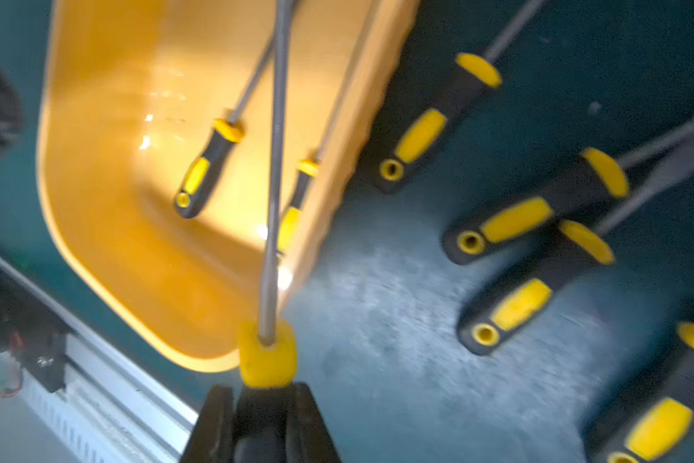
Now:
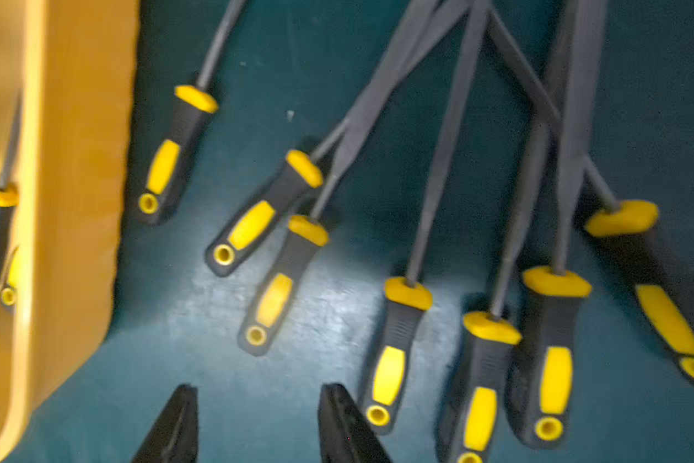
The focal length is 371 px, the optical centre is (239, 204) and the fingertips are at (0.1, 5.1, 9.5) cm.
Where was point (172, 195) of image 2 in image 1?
[416, 167]
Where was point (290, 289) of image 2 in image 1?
[544, 299]
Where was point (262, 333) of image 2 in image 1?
[493, 334]
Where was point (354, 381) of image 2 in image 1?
[583, 416]
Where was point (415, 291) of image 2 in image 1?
out of view
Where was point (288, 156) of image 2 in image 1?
[585, 154]
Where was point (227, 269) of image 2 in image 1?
[468, 257]
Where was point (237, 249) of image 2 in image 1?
[491, 241]
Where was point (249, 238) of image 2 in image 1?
[509, 233]
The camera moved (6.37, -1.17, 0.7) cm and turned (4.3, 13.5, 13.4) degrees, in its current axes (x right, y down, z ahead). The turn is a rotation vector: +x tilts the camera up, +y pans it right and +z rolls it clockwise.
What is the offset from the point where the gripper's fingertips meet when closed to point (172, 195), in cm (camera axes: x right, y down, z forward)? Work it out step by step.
Match in image 1: (416, 167)
Lens distortion: small
Corrected for the turn = (416, 167) rotated by (-4.3, -13.5, -13.4) degrees = (309, 170)
Shift in x = 309 − 172 = 137 px
Pixels from centre = 309 − 239 = 70 px
Depth = (focal length × move right − pixels from centre × move ahead) / shift = (371 × 6.37 − 70 × 0.7) / 137 = (2363.27 − 49) / 137 = 2314.27 / 137 = 16.9 cm
Right of the camera = (x − centre x) × depth / focal length = (172 − 239) × 16.9 / 371 = -3.1 cm
Down from the camera = (y − centre y) × depth / focal length = (195 − 204) × 16.9 / 371 = -0.4 cm
From the fingertips = (right, down, depth) − fingertips = (-3.1, -0.4, 16.9) − (0.1, 5.1, 9.5) = (-3.2, -5.5, 7.4) cm
Would the fingertips close on that exact spot? no
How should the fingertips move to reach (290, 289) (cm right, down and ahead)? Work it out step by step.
Match in image 1: (544, 299)
Lens distortion: small
Corrected for the turn = (544, 299) rotated by (-4.3, -13.5, -13.4) degrees = (437, 258)
Shift in x = 437 − 290 = 147 px
Pixels from centre = 437 − 239 = 198 px
Depth = (focal length × move right − pixels from centre × move ahead) / shift = (371 × 6.37 − 198 × 0.7) / 147 = (2363.27 − 138.6) / 147 = 2224.67 / 147 = 15.1 cm
Right of the camera ≈ 2.1 cm
Down from the camera ≈ 3.3 cm
From the fingertips = (right, down, depth) − fingertips = (2.1, 3.3, 15.1) − (0.1, 5.1, 9.5) = (2.0, -1.8, 5.6) cm
Would the fingertips close on that exact spot? no
